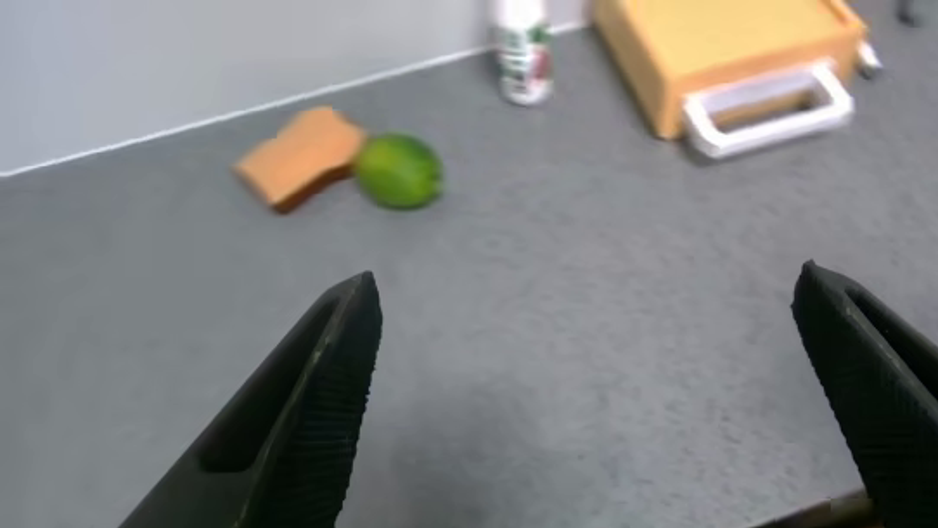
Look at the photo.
If the fruit at column 398, row 165 slides right in the image, does the sideways gap between it and the handle get smaller? Return JSON. -> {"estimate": "yes"}
From which side of the photo should a sideways-moving cover start so that the handle stays visible longer than the fruit at column 398, row 165, right or left? Return JSON. -> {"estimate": "left"}
Printing this photo line by line beginning at the top, would the handle start printing later than the fruit at column 398, row 165? Return JSON. -> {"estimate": "no"}
